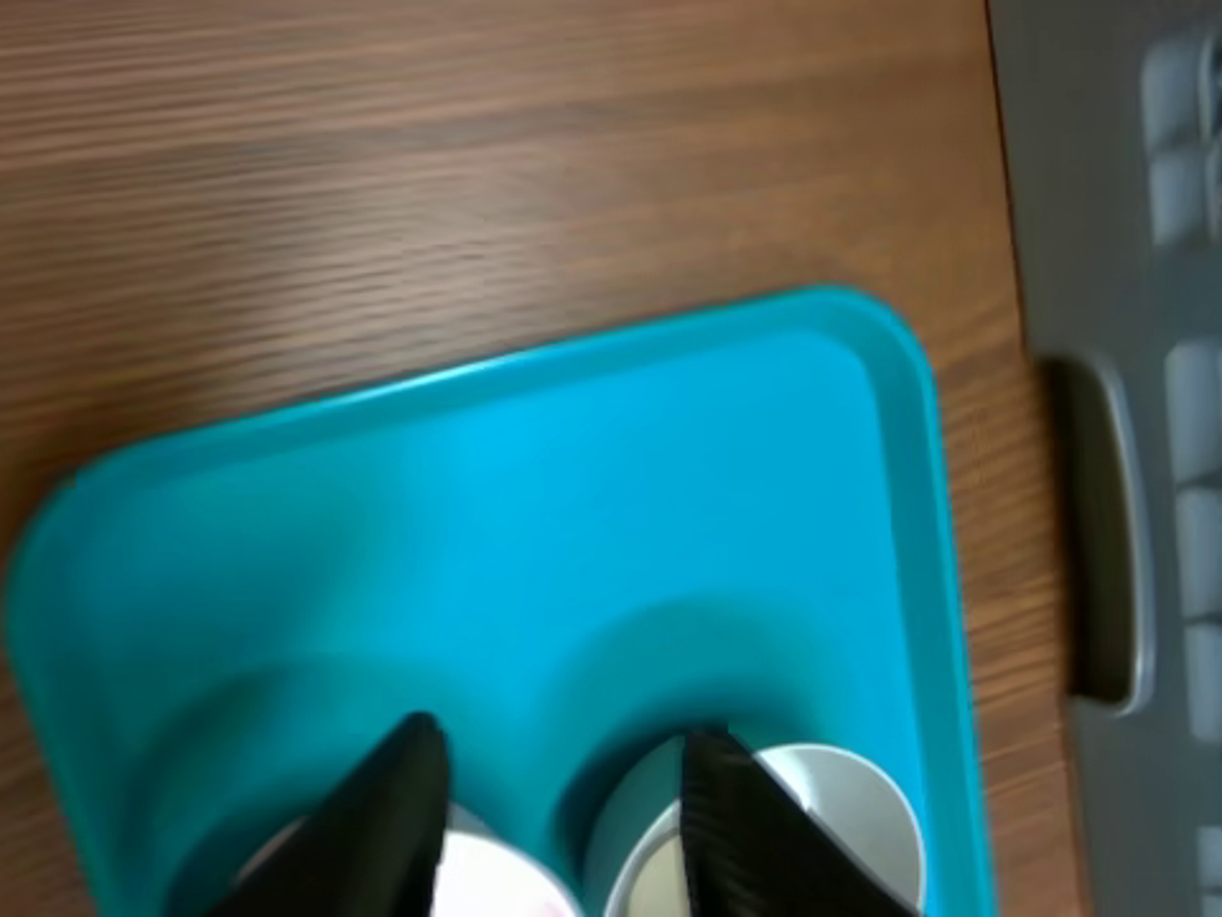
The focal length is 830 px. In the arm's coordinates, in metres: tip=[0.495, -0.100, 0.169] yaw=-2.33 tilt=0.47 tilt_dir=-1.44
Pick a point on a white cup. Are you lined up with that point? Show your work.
White cup: at (851, 798)
Where the gripper would land: (395, 515)
Gap right in the picture ≈ 0.150 m
Gap up in the picture ≈ -0.099 m
Picture right, in the arm's axes = (cos(yaw), sin(yaw)) = (cos(-2.33), sin(-2.33)) = (-0.688, -0.725)
Picture up, in the arm's axes = (-sin(yaw), cos(yaw)) = (0.725, -0.688)
Move = gap right × picture right + gap up × picture up = 0.150 × (-0.688, -0.725) + (-0.099) × (0.725, -0.688) = (-0.175, -0.041) m
New position = tip + move = (0.495, -0.100) + (-0.175, -0.041) = (0.320, -0.141) m
Length of the move = √((-0.175)² + (-0.041)²) = 0.180 m
Lined up (within 0.02 m)? 0.180 ≥ 0.02, so no
